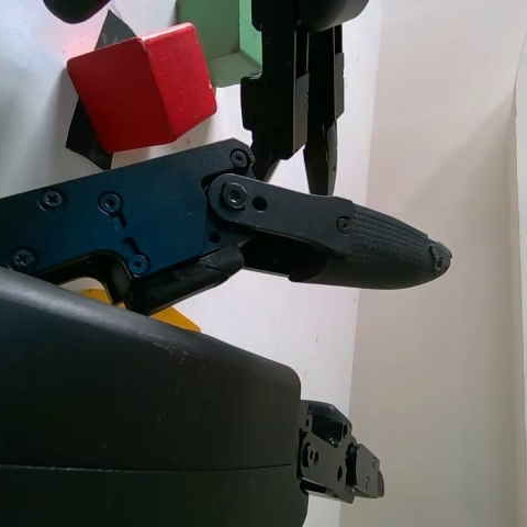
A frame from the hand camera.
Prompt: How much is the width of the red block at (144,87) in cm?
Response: roughly 6.0 cm

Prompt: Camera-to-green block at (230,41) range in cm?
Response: roughly 24.9 cm

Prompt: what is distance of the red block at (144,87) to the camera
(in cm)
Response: roughly 18.8 cm

